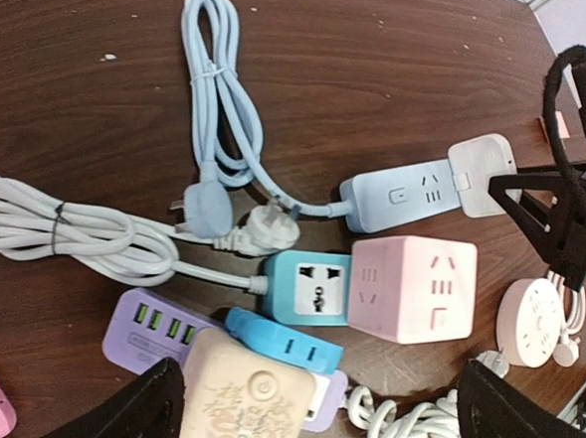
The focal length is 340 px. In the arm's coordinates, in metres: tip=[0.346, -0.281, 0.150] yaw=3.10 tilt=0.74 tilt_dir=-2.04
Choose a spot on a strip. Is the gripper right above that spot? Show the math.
Strip: pixel (398, 195)
Going straight down, the gripper lands at: (276, 350)
Offset right in the image: about 0.109 m
Offset up in the image: about 0.102 m
Image right, in the arm's axes = (cos(yaw), sin(yaw)) = (cos(3.10), sin(3.10)) = (-0.999, 0.042)
Image up, in the arm's axes = (-sin(yaw), cos(yaw)) = (-0.042, -0.999)
Move = offset right * image right + offset up * image up = 0.109 * (-0.999, 0.042) + 0.102 * (-0.042, -0.999) = (-0.113, -0.097) m
Goal = tip + move = (0.346, -0.281) + (-0.113, -0.097) = (0.233, -0.378) m
Length of the move = sqrt((-0.113)^2 + (-0.097)^2) = 0.149 m
Lined up (within 0.02 m)? 0.149 >= 0.02, so no
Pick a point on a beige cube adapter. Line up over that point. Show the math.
Beige cube adapter: pixel (243, 398)
Going straight down, the gripper lands at: (276, 350)
Offset right in the image: about -0.016 m
Offset up in the image: about -0.021 m
Image right, in the arm's axes = (cos(yaw), sin(yaw)) = (cos(3.10), sin(3.10)) = (-0.999, 0.042)
Image up, in the arm's axes = (-sin(yaw), cos(yaw)) = (-0.042, -0.999)
Move = offset right * image right + offset up * image up = -0.016 * (-0.999, 0.042) + (-0.021) * (-0.042, -0.999) = (0.017, 0.020) m
Goal = tip + move = (0.346, -0.281) + (0.017, 0.020) = (0.363, -0.261) m
Length of the move = sqrt(0.017^2 + 0.020^2) = 0.026 m
Already lined up (within 0.02 m)? 0.026 >= 0.02, so no
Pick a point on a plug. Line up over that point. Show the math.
Plug: pixel (478, 175)
Going straight down, the gripper lands at: (276, 350)
Offset right in the image: about 0.169 m
Offset up in the image: about 0.117 m
Image right, in the arm's axes = (cos(yaw), sin(yaw)) = (cos(3.10), sin(3.10)) = (-0.999, 0.042)
Image up, in the arm's axes = (-sin(yaw), cos(yaw)) = (-0.042, -0.999)
Move = offset right * image right + offset up * image up = 0.169 * (-0.999, 0.042) + 0.117 * (-0.042, -0.999) = (-0.174, -0.110) m
Goal = tip + move = (0.346, -0.281) + (-0.174, -0.110) = (0.172, -0.391) m
Length of the move = sqrt((-0.174)^2 + (-0.110)^2) = 0.206 m
Already lined up (within 0.02 m)? 0.206 >= 0.02, so no
